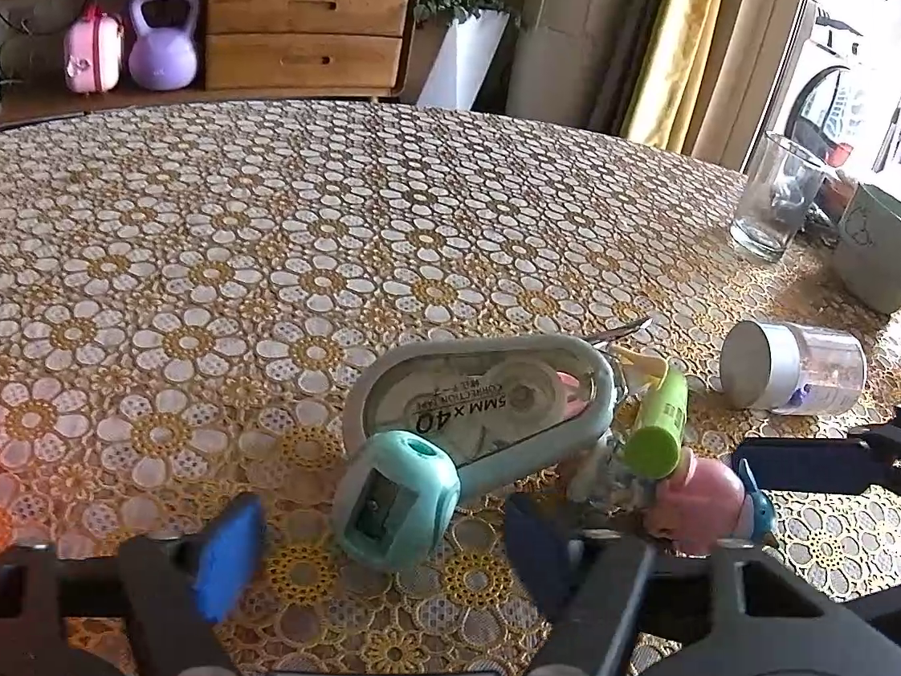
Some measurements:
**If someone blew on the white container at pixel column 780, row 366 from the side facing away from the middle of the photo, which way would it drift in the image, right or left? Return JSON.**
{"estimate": "left"}

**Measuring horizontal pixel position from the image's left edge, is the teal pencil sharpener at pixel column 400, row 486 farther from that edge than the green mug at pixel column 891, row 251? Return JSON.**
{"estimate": "no"}

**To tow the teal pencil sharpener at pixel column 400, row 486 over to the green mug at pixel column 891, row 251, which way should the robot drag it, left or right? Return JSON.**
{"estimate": "right"}

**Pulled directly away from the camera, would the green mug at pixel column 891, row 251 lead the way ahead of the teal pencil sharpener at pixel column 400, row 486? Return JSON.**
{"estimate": "yes"}

